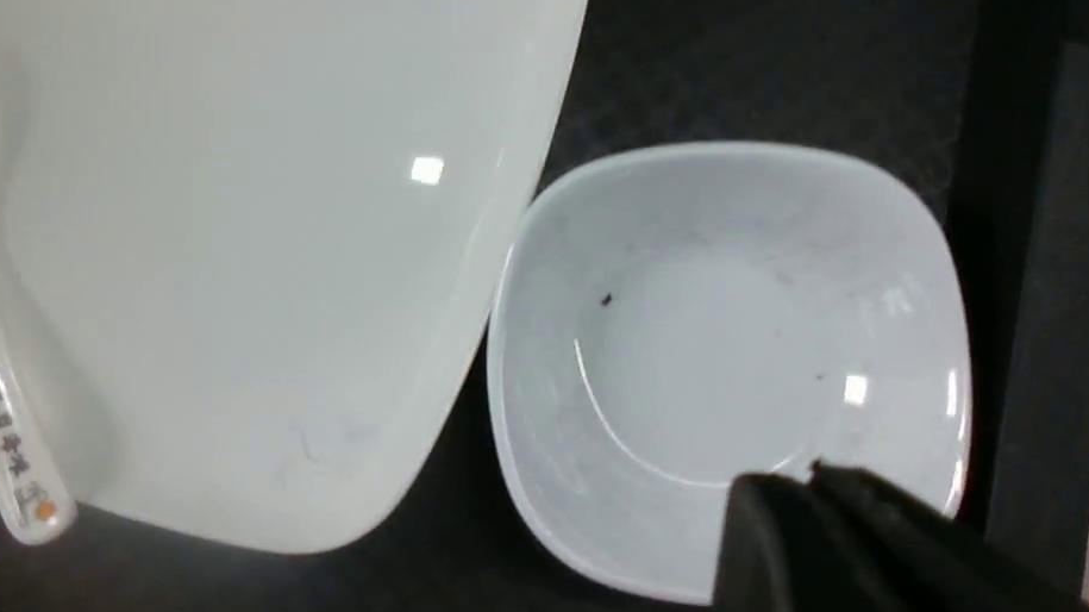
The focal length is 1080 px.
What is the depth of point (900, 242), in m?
0.295
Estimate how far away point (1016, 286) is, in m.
0.302
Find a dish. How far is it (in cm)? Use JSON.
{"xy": [717, 348], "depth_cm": 32.3}
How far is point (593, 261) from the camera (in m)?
0.320
